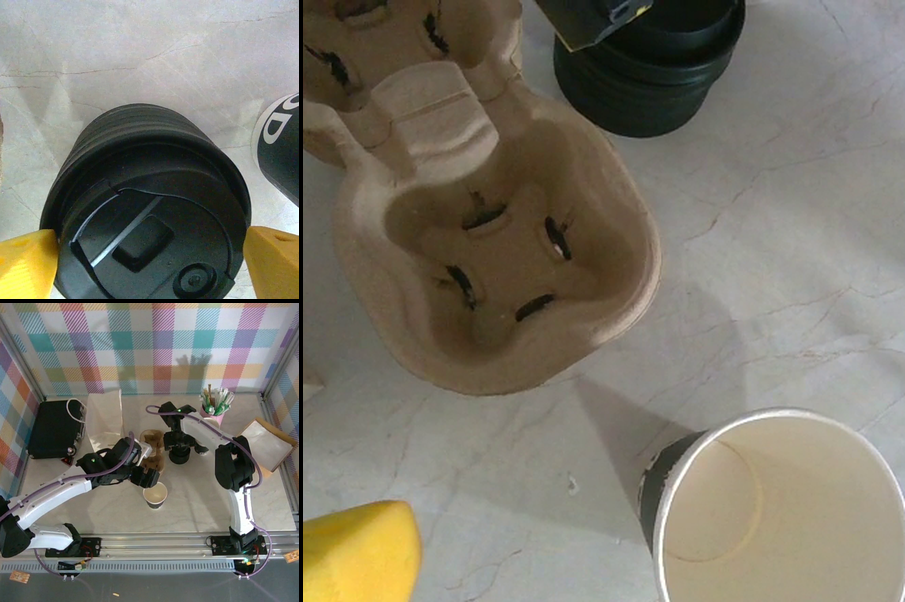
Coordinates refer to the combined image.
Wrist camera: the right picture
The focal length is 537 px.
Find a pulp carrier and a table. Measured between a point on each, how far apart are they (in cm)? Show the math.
Pulp carrier: at (498, 259), depth ≈ 24.0 cm
Table: at (894, 244), depth ≈ 32.5 cm
Difference in the image plane ≈ 21.6 cm
Depth difference = 32.5 − 24.0 = 8.5 cm
Total distance = √(difference in the image plane² + depth difference²) = √(21.6² + 8.5²) = 23.2 cm
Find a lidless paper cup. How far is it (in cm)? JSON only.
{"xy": [780, 530], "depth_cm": 25.0}
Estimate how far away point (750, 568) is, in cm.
25.1
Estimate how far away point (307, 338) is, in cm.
24.7
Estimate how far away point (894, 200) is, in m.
0.33
